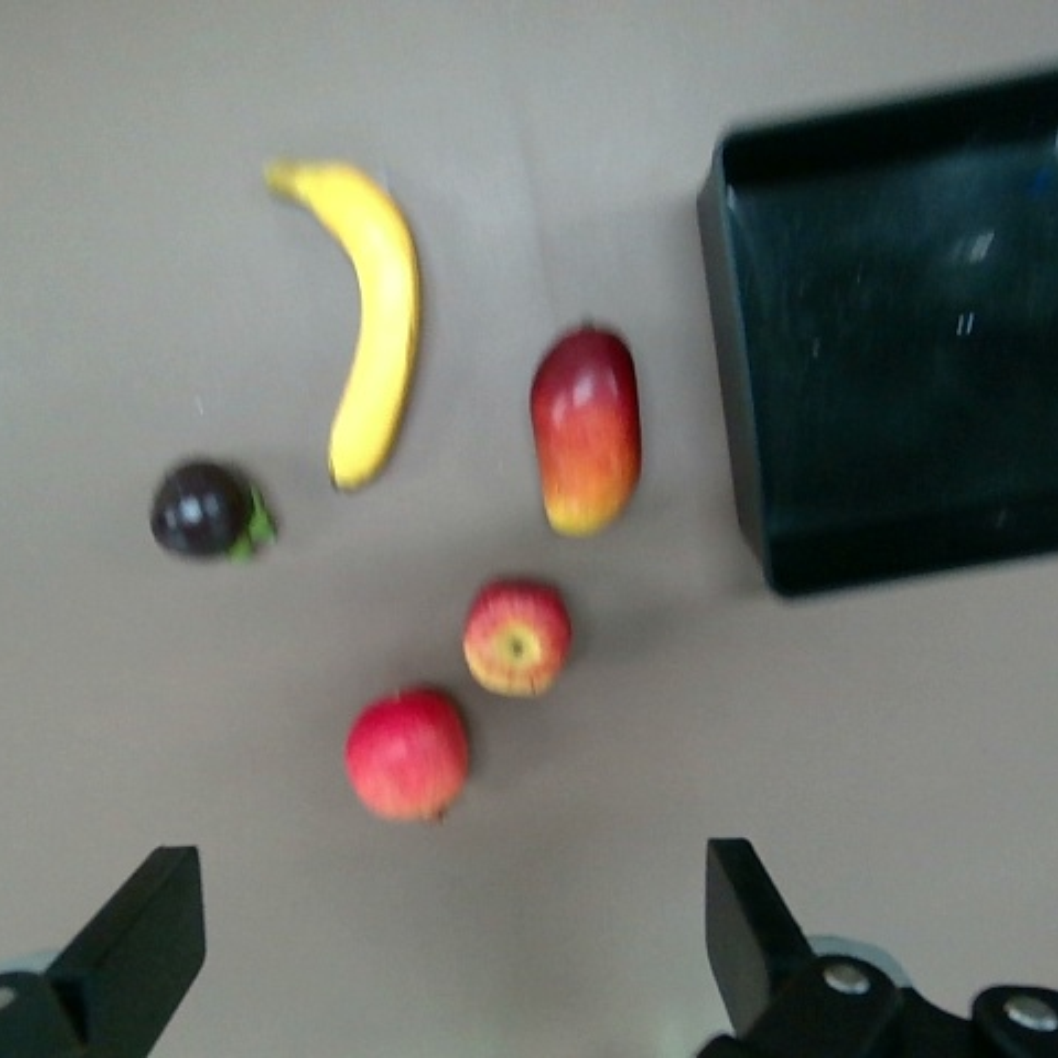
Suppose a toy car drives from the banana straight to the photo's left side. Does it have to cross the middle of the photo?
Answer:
no
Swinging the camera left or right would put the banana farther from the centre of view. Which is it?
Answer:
right
